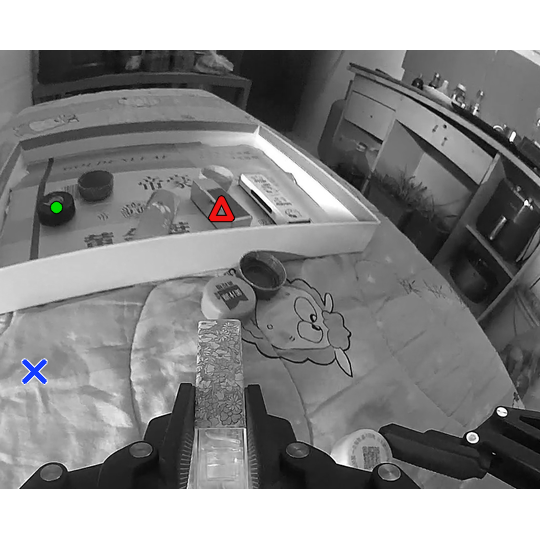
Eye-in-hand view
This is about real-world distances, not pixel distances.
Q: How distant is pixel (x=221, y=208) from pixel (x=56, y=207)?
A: A straight line from pixel (x=56, y=207) to pixel (x=221, y=208) would be 4.8 inches long.
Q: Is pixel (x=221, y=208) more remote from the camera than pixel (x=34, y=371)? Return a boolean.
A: true
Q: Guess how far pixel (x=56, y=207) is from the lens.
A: In camera coordinates, pixel (x=56, y=207) has a depth of 6.7 inches.
